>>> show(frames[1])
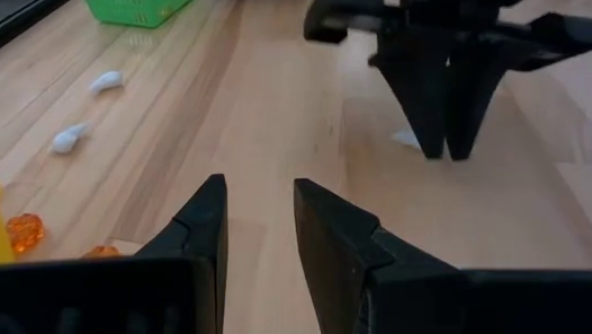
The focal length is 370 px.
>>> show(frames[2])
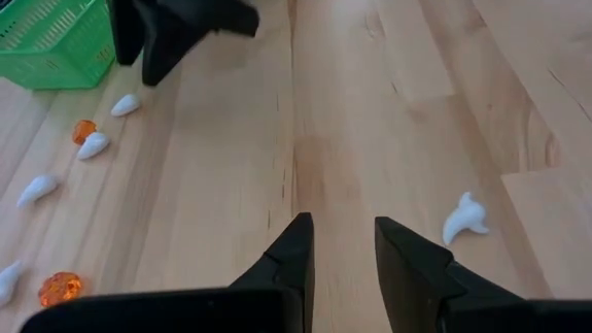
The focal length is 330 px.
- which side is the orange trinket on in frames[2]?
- left
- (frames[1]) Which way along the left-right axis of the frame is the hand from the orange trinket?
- right
